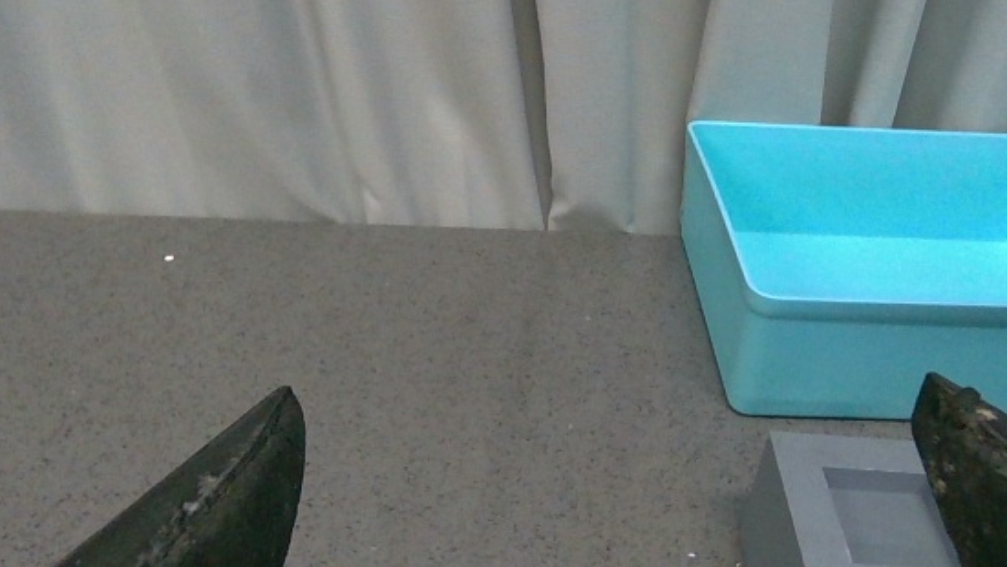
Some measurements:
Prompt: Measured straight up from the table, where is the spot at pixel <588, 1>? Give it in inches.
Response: 8.2 in.

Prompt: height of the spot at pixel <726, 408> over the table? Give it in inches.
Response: 0.0 in.

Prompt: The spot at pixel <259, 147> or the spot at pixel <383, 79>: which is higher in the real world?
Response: The spot at pixel <383, 79>.

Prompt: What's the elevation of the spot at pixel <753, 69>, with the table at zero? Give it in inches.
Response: 6.1 in.

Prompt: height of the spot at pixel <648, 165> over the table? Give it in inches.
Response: 2.6 in.

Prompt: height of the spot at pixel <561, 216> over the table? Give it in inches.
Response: 0.9 in.

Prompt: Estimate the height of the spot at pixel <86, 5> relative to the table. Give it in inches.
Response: 7.4 in.

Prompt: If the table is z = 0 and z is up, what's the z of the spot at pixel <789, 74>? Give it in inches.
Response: 6.0 in.

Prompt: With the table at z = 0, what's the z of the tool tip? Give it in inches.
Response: 10.4 in.

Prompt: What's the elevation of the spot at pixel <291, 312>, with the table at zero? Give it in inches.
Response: 0.0 in.

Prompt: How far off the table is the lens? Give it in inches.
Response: 13.2 in.

